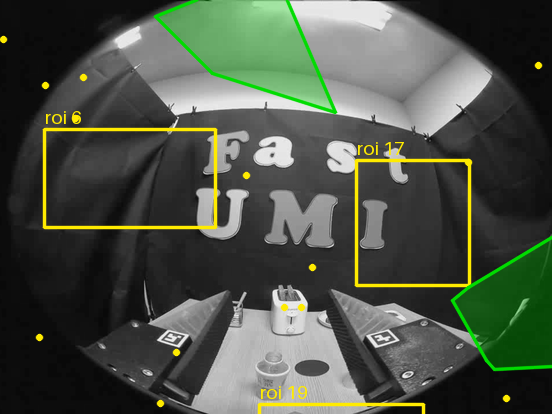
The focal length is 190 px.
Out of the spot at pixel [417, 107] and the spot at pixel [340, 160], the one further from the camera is the spot at pixel [417, 107].
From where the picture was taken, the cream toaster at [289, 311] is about 52 cm away.
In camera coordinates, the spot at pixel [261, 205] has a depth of 94 cm.
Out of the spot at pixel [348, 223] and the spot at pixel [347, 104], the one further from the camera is the spot at pixel [347, 104].
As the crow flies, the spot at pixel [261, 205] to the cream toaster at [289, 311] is 59 cm.
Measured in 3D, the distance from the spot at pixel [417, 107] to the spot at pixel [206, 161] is 267 cm.
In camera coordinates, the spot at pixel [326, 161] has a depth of 101 cm.
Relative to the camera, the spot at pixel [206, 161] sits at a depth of 104 cm.
